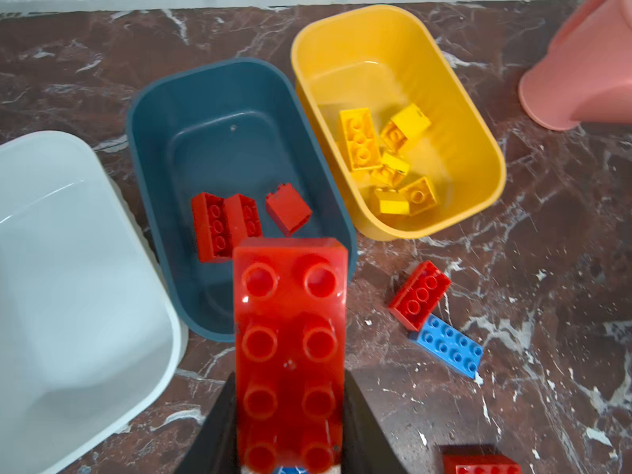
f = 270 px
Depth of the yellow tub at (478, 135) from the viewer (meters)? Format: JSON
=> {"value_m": 0.299}
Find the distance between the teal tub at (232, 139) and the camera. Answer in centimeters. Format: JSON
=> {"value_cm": 30.8}
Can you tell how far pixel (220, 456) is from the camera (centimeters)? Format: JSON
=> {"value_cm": 6.0}
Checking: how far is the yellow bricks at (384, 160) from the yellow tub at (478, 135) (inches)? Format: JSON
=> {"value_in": 3.9}
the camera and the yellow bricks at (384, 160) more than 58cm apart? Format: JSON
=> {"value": false}
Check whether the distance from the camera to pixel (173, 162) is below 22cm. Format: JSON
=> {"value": false}
